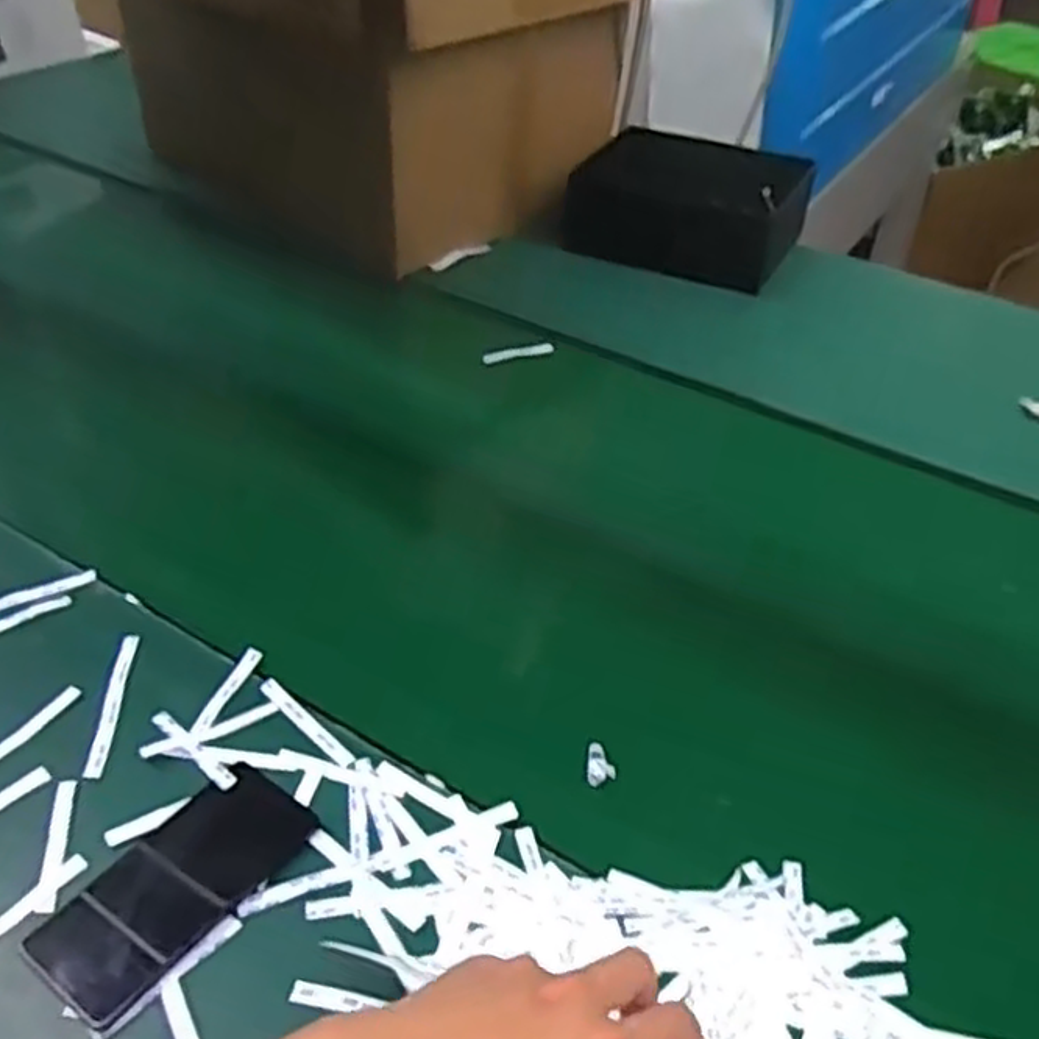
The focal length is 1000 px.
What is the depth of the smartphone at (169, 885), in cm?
57.3
